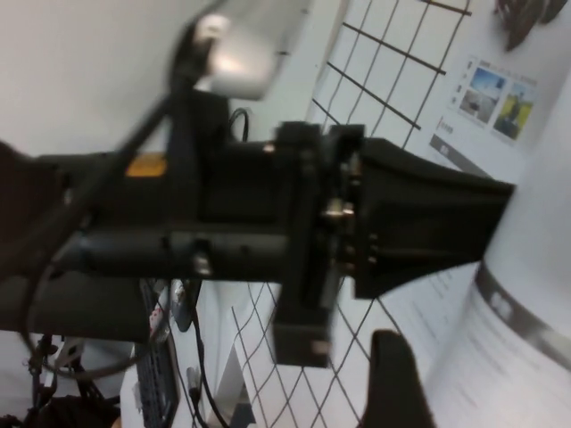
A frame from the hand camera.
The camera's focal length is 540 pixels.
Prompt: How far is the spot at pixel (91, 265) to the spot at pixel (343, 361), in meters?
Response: Going straight from the spot at pixel (91, 265) to the spot at pixel (343, 361) covers 0.258m.

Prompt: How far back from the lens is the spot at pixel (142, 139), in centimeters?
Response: The spot at pixel (142, 139) has a depth from the camera of 22.5cm.

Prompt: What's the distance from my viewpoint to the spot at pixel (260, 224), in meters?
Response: In camera coordinates, the spot at pixel (260, 224) has a depth of 0.219m.

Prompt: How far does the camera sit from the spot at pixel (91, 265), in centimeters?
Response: The range from the camera to the spot at pixel (91, 265) is 23.9cm.

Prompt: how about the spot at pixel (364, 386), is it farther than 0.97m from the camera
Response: no

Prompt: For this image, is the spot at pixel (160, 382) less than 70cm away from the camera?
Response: no

